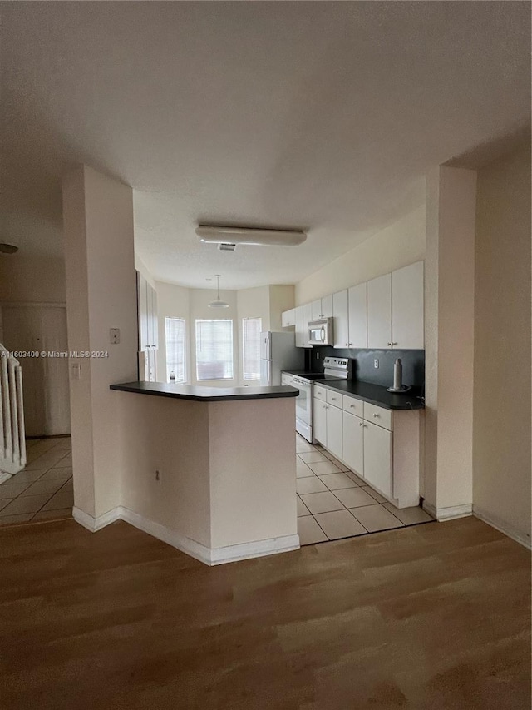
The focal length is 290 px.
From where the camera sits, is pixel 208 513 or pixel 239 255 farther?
pixel 239 255

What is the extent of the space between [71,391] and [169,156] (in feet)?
6.06

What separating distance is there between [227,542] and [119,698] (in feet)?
2.63

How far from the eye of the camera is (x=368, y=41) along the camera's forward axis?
122 centimetres

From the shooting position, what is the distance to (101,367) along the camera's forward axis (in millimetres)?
2213

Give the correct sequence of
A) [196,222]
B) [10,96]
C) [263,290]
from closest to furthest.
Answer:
1. [10,96]
2. [196,222]
3. [263,290]

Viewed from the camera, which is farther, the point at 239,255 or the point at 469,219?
the point at 239,255

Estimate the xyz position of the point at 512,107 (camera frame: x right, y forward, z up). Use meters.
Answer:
(1.35, 1.59, 1.35)

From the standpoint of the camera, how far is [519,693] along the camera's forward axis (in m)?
1.13

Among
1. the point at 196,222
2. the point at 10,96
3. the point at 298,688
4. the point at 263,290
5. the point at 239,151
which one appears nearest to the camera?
the point at 298,688

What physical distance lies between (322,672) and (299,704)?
15 centimetres

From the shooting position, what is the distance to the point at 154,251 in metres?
3.93

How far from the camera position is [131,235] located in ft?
7.97

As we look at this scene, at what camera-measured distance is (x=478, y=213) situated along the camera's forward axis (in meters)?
2.21

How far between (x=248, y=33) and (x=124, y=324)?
1.95 meters

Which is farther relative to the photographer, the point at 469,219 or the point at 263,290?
the point at 263,290

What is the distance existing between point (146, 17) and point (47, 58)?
0.52 metres

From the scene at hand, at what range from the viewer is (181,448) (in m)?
1.94

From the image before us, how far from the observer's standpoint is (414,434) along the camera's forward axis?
7.88ft

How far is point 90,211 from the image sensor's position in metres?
2.13

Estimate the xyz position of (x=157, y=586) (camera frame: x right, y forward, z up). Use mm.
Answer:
(-620, 1659, -1320)

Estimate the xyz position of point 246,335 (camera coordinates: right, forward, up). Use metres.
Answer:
(-0.46, 6.80, 0.47)

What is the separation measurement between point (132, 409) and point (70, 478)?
59.2 inches
